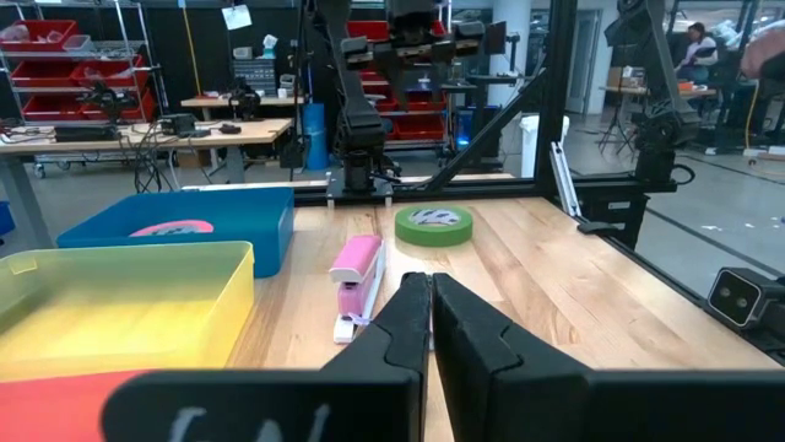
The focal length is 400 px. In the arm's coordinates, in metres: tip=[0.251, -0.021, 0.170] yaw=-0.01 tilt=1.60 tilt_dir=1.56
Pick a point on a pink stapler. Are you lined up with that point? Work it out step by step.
Pink stapler: pixel (358, 265)
Going straight down, the gripper lands: below the picture
Offset right in the picture ≈ -0.043 m
Offset up in the picture ≈ 0.221 m
Picture right, in the arm's axes = (cos(yaw), sin(yaw)) = (cos(-0.01), sin(-0.01)) = (1.000, -0.010)
Picture up, in the arm's axes = (-sin(yaw), cos(yaw)) = (0.010, 1.000)
Move = offset right × picture right + offset up × picture up = -0.043 × (1.000, -0.010) + 0.221 × (0.010, 1.000) = (-0.041, 0.221) m
New position = tip + move = (0.251, -0.021) + (-0.041, 0.221) = (0.210, 0.200) m
Length of the move = √((-0.041)² + 0.221²) = 0.225 m
Lined up (within 0.02 m)? 0.225 ≥ 0.02, so no
